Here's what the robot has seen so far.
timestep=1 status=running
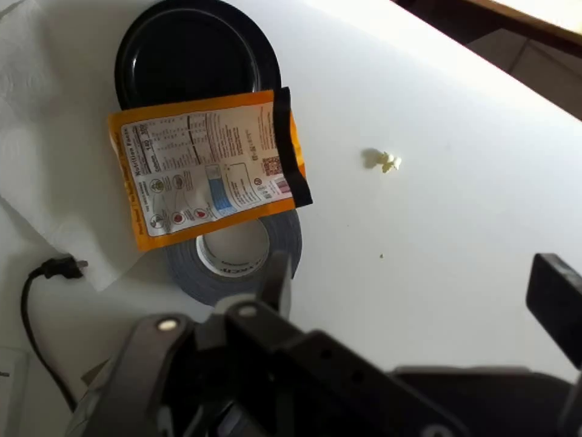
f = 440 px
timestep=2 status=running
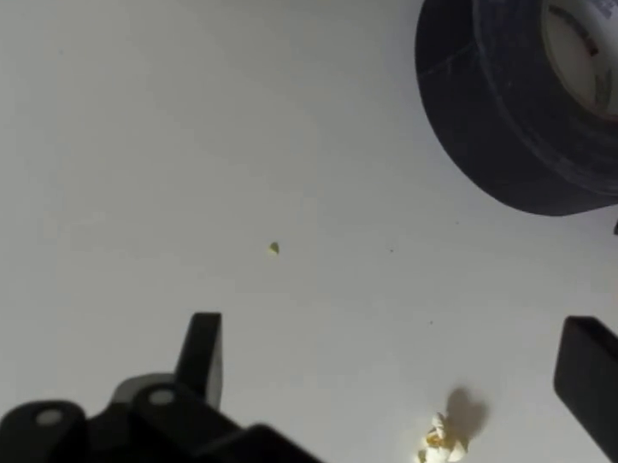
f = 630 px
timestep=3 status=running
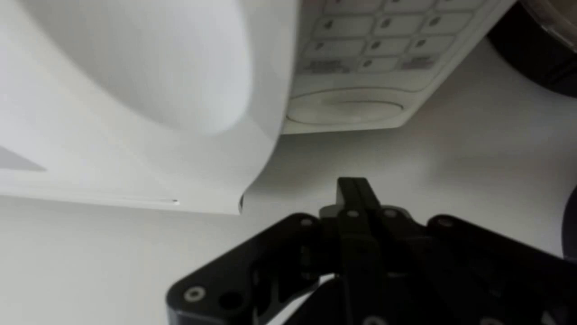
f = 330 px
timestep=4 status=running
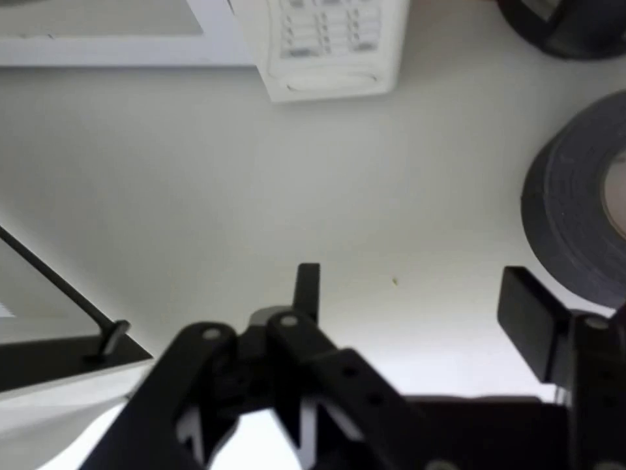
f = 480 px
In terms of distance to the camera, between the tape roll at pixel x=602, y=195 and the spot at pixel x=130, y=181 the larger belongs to the spot at pixel x=130, y=181.
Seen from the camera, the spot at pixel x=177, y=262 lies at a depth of 36.7 cm.
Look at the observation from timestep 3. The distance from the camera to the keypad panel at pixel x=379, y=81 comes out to 15.7 cm.
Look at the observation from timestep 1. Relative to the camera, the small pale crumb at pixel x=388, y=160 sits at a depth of 52.1 cm.
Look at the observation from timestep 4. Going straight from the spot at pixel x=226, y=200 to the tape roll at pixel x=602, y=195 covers 26.1 cm.
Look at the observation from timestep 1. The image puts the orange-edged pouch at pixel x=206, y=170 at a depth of 45.3 cm.
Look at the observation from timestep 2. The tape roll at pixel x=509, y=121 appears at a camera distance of 28.6 cm.
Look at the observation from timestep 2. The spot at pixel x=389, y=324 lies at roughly 29.8 cm from the camera.
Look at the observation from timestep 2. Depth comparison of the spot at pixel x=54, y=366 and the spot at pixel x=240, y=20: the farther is the spot at pixel x=240, y=20.
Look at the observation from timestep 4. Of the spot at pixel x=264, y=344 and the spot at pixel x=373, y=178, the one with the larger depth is the spot at pixel x=373, y=178.
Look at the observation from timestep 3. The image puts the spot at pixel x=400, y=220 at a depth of 12.3 cm.
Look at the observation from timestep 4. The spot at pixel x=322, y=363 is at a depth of 9.7 cm.
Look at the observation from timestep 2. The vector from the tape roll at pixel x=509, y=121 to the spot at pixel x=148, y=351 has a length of 18.6 cm.
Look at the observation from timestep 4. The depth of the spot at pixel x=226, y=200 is 37.2 cm.
